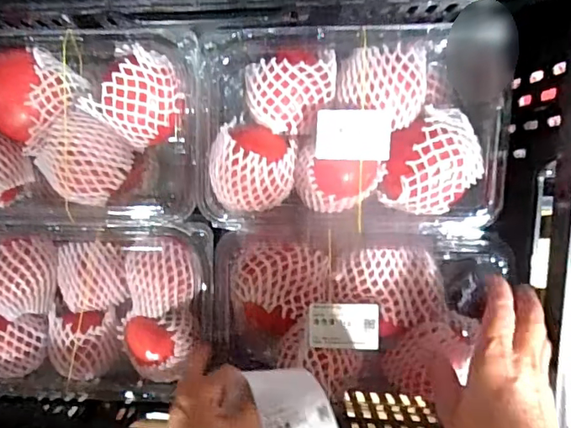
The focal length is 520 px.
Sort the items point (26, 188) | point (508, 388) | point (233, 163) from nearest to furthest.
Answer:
point (508, 388) → point (233, 163) → point (26, 188)

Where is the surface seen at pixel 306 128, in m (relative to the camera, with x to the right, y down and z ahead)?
(0.016, -0.078, 0.492)

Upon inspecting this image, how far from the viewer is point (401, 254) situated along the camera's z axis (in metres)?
0.497

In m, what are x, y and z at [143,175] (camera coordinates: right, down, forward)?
(-0.158, -0.042, 0.559)

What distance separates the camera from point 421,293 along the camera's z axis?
489mm

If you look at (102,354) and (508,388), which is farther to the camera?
(102,354)

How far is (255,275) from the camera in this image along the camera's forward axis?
0.490 meters

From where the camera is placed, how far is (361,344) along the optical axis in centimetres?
47.4

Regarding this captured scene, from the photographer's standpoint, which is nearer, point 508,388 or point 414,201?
point 508,388

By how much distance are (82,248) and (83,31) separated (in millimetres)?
202

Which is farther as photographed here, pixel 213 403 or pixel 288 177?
pixel 288 177

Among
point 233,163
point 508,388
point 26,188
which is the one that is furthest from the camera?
point 26,188

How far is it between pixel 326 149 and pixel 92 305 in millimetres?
271

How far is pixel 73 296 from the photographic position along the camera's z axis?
49.4 cm

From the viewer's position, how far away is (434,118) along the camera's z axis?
1.606ft

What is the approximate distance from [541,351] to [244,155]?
0.274 m

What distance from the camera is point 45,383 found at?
0.534 metres

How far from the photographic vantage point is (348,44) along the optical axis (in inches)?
19.32

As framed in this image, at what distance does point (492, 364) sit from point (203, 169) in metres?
0.286

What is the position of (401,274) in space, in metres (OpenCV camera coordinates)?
(0.100, 0.055, 0.485)

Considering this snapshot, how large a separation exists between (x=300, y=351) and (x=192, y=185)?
18.6 cm

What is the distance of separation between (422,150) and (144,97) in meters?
0.249

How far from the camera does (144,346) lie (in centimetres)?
49.0
